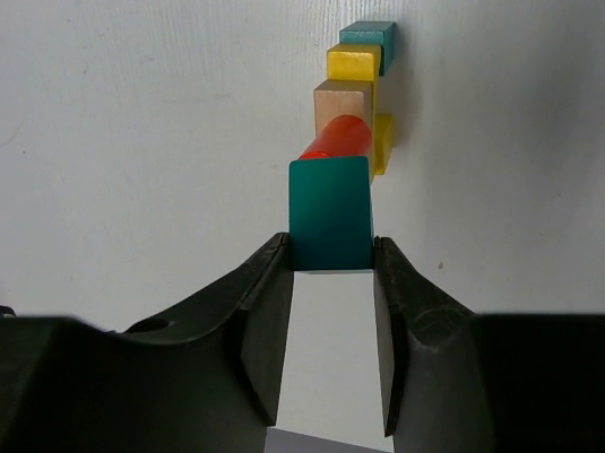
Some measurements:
If this photo were turned upside down, which would then appear lower in it: the yellow block at [385, 121] or the teal cube at [329, 192]? The yellow block.
If you crop this photo from the top edge downward, is the teal cube at [329, 192] the last of the two to be cut away, compared with the tan block at [337, 98]? Yes.
Suppose someone stood far beyond both objects, looking straight back toward the camera. Which would be nearer to them, the teal cube at [329, 192] or the tan block at [337, 98]? The tan block.
If a fog effect that thickens with distance were added to this image, which of the tan block at [337, 98] or the teal cube at [329, 192] would look more washed out? The tan block.
